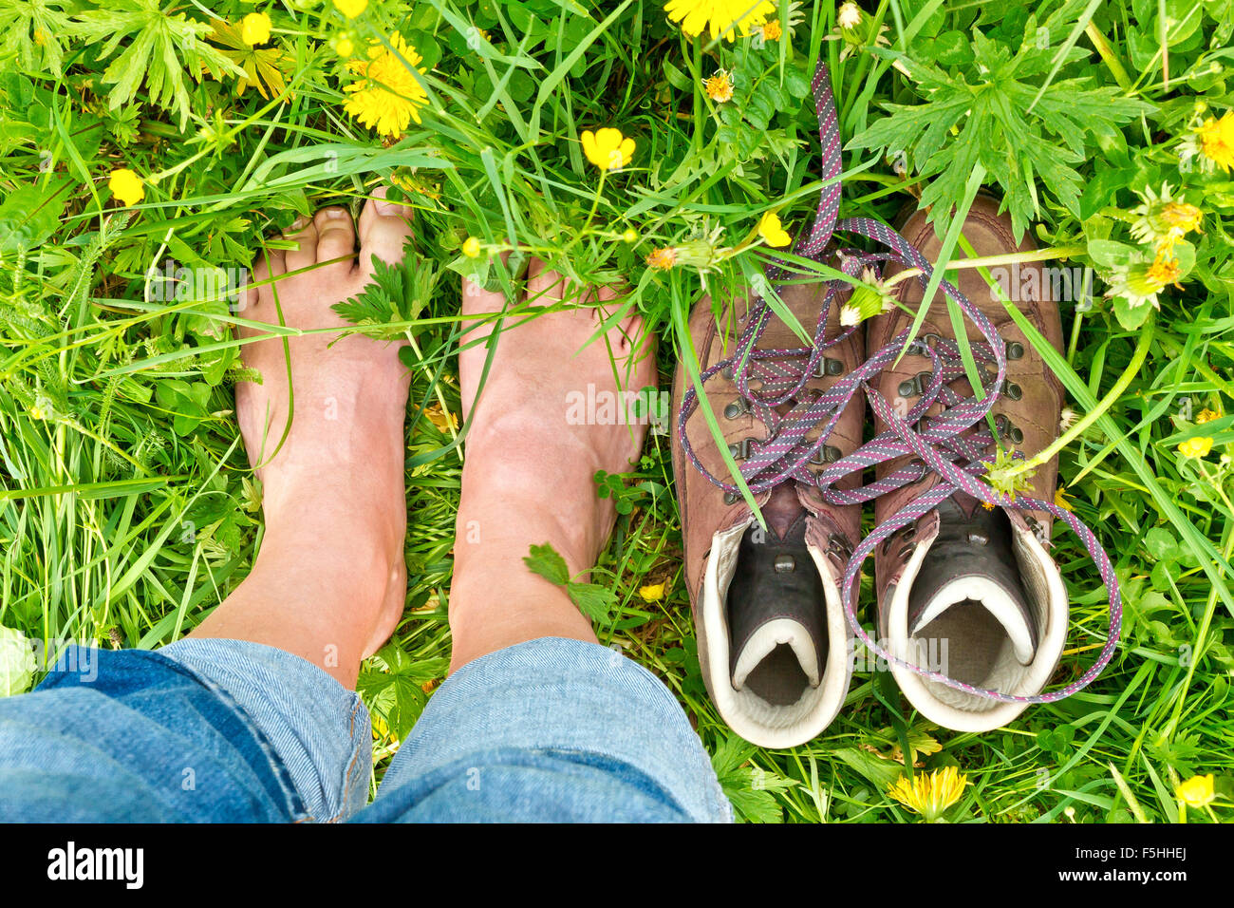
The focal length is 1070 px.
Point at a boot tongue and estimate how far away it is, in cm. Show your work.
Position in the image: (777, 605)
Edge pixels: (777, 705), (782, 484)
Apparent size = √((782 − 777)² + (705 − 484)²) = 221 px
Physical size ≈ 11.6 cm
Distance from the camera = focal length × physical size ÷ apparent size = 1070 × 11.6 ÷ 221 = 56.2 cm
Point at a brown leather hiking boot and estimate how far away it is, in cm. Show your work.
Position in the image: (962, 542)
Edge pixels: (970, 728), (978, 198)
Apparent size = √((978 − 970)² + (728 − 198)²) = 530 px
Physical size ≈ 27.3 cm
Distance from the camera = focal length × physical size ÷ apparent size = 1070 × 27.3 ÷ 530 = 55.1 cm
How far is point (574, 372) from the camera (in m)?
0.629
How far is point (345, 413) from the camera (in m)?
0.609
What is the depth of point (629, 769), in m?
0.409
